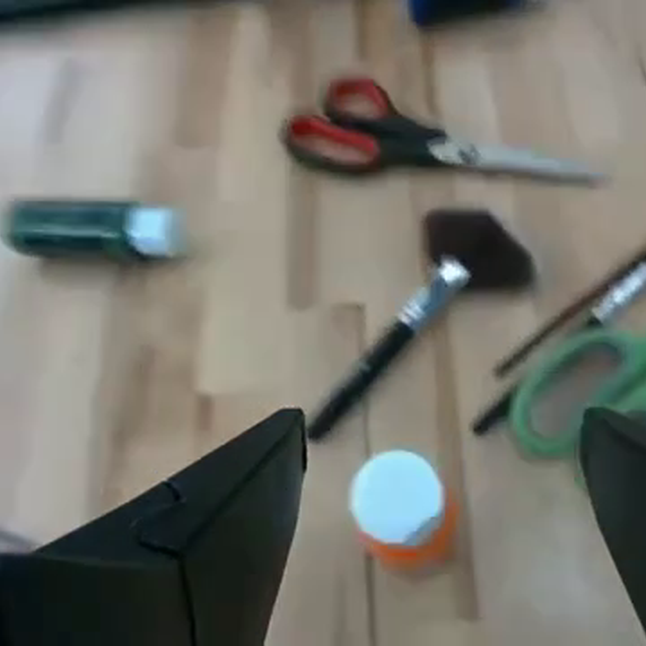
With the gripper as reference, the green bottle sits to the left.
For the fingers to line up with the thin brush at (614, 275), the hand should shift 10.2 cm to the right.
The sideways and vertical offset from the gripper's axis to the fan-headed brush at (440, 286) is 1.3 cm to the right and 2.5 cm down.
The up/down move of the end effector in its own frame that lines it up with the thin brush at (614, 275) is 2.0 cm down.
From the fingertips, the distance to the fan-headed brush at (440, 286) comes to 19.1 cm.
